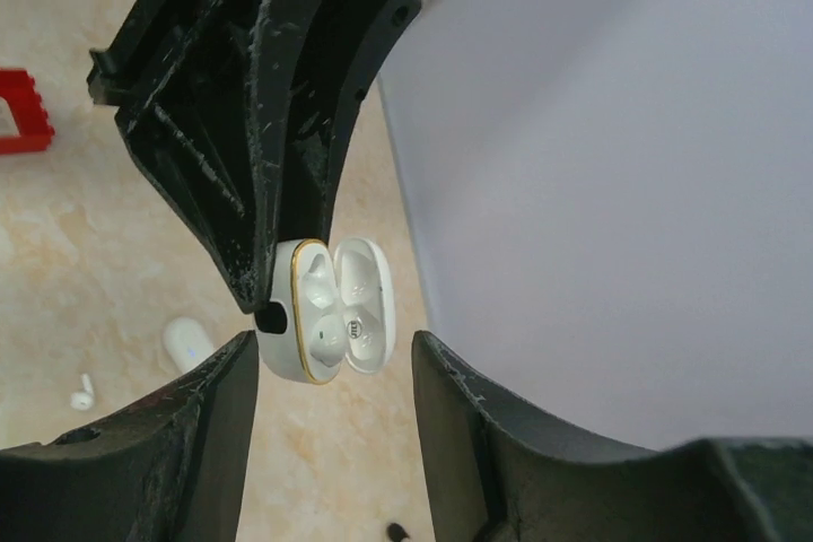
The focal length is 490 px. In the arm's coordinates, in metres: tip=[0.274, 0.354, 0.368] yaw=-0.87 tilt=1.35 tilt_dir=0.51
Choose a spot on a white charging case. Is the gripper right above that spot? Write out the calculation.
White charging case: pixel (326, 285)
Spot straight below the gripper: (280, 360)
Error right in the image ~ 0.006 m
Error up in the image ~ 0.025 m
Image right, in the arm's axes = (cos(yaw), sin(yaw)) = (cos(-0.87), sin(-0.87)) = (0.645, -0.764)
Image up, in the arm's axes = (-sin(yaw), cos(yaw)) = (0.764, 0.645)
Move = error right * image right + error up * image up = 0.006 * (0.645, -0.764) + 0.025 * (0.764, 0.645) = (0.023, 0.012) m
Target = tip + move = (0.274, 0.354) + (0.023, 0.012) = (0.297, 0.366) m
Distance to move = sqrt(0.023**2 + 0.012**2) = 0.026 m
Lined up (within 0.02 m)? 0.026 >= 0.02, so no
